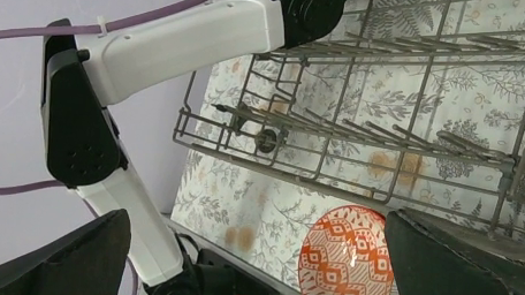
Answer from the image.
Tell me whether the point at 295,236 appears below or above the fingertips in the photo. below
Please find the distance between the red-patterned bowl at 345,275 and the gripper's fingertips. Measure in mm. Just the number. 367
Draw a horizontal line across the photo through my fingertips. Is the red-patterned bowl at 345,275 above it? no
